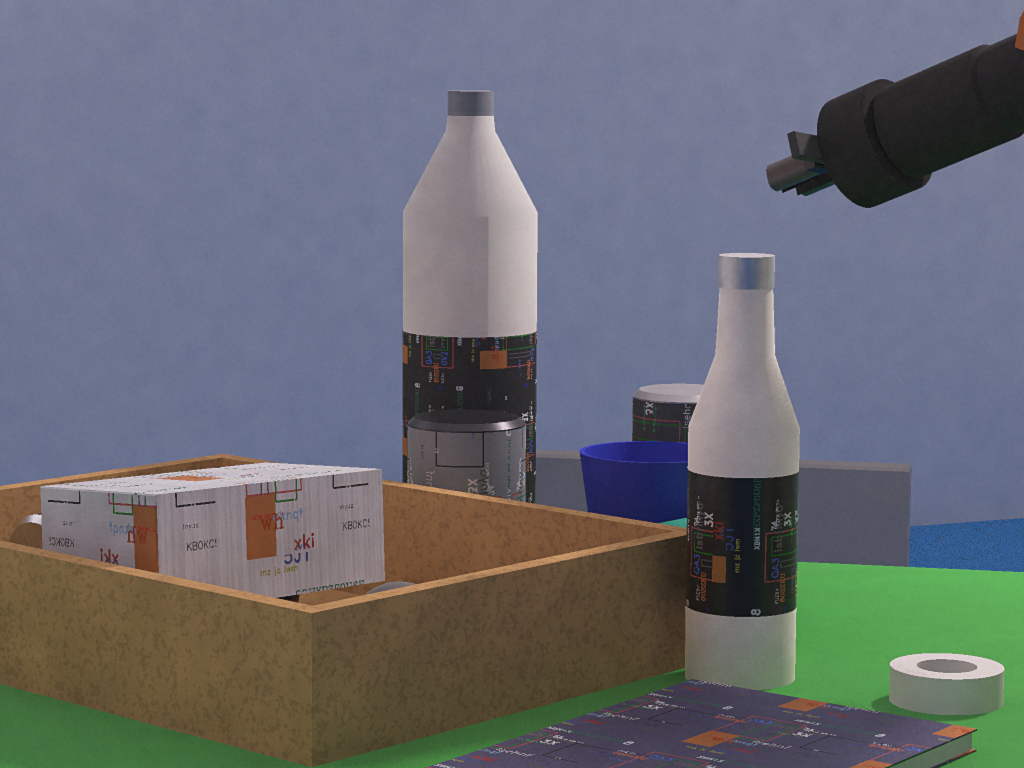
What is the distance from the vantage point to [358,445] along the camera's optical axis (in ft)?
17.01

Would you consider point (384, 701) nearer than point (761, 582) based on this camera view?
Yes

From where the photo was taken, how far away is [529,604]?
4.616 feet

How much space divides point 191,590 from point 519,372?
0.46 metres

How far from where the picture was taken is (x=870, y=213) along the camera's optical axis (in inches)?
218.75

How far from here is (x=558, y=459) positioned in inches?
141.75

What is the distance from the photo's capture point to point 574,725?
1337mm

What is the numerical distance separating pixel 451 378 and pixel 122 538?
1.213ft

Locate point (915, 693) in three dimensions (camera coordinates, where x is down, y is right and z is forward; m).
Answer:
(0.161, 0.209, 1.414)

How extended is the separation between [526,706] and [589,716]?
66 millimetres

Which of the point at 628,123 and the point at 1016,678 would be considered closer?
the point at 1016,678

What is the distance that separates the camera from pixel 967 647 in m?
1.56

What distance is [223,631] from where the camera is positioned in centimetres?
133.5

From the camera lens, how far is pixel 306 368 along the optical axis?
16.813 ft

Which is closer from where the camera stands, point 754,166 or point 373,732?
point 373,732

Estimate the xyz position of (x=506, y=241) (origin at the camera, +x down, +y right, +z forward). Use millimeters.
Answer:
(-91, -4, 1743)

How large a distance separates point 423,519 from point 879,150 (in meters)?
0.35

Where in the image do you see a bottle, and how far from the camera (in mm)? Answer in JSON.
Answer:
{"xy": [470, 279], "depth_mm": 1739}
